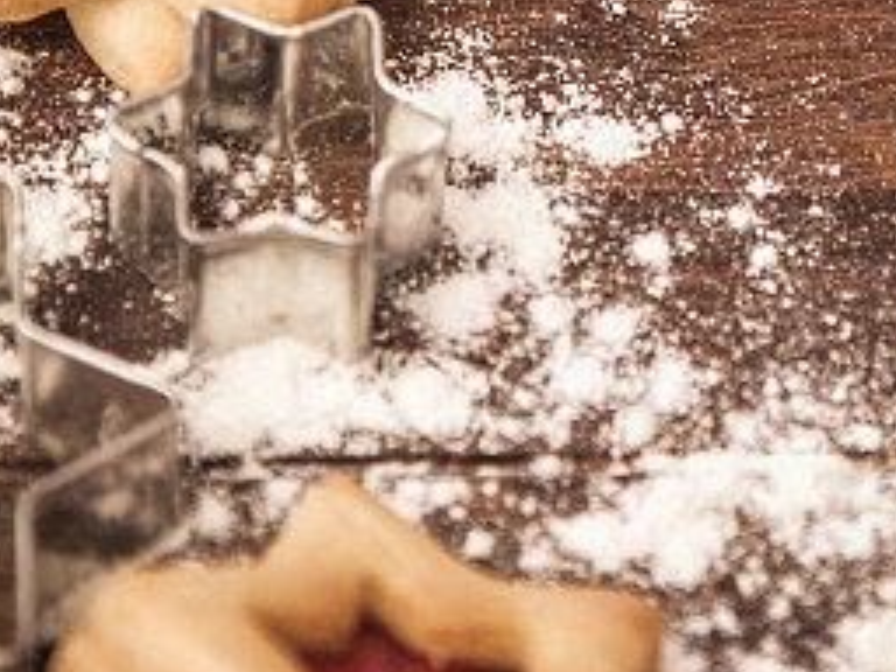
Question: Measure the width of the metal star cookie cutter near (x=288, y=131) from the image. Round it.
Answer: 0.04 meters

